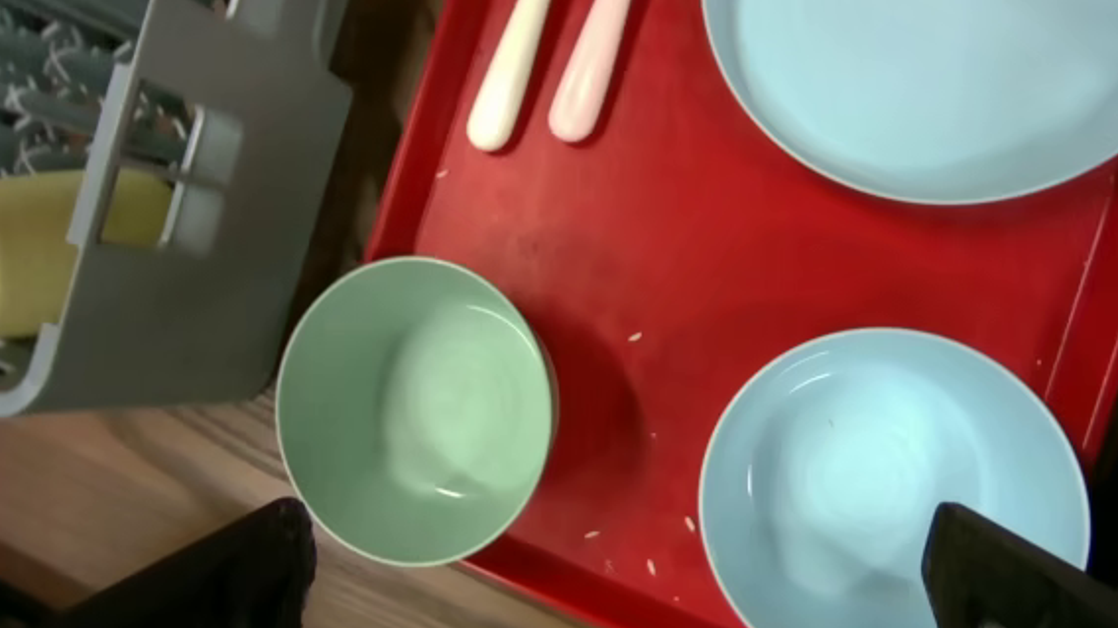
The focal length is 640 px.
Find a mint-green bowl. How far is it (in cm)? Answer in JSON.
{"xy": [416, 378], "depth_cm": 29.1}
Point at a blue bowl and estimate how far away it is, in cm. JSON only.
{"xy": [884, 424], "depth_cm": 24.5}
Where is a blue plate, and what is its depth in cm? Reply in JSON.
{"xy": [949, 71], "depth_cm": 24.9}
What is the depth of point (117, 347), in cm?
24.2
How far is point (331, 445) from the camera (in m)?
0.27
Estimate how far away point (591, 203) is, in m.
0.28
